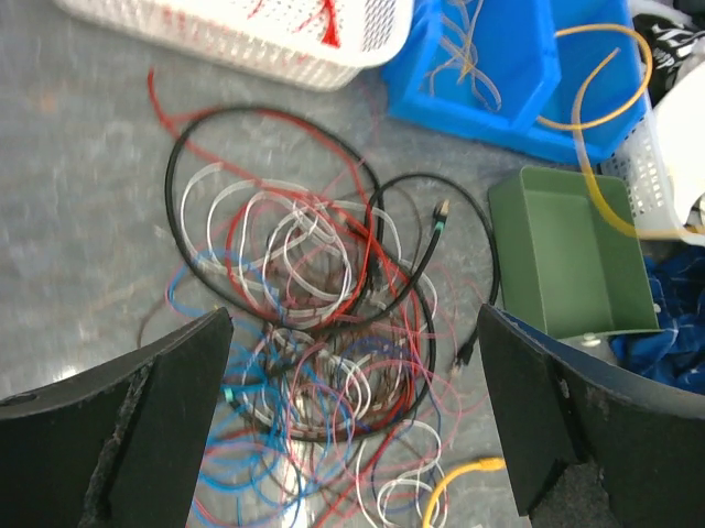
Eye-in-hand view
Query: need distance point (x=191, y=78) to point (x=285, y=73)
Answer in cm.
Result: 9.1 centimeters
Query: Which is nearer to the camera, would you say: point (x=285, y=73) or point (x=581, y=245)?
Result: Point (x=285, y=73)
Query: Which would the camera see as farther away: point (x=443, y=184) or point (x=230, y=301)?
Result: Point (x=443, y=184)
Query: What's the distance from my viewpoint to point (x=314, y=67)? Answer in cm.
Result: 40.5 centimeters
